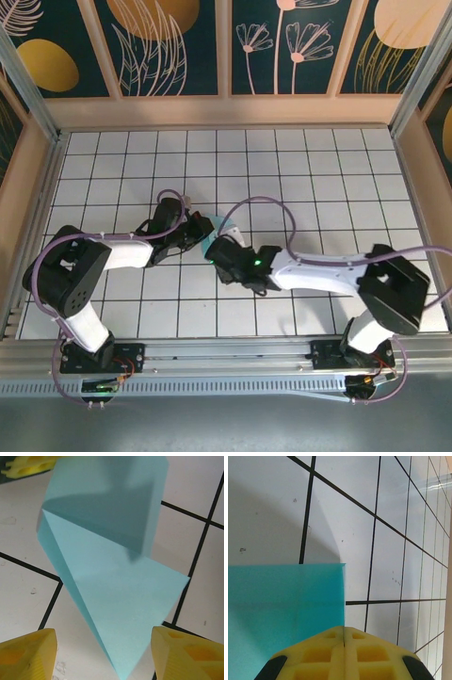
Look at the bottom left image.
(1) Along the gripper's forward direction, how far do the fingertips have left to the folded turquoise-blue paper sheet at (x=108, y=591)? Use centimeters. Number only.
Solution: 3.4
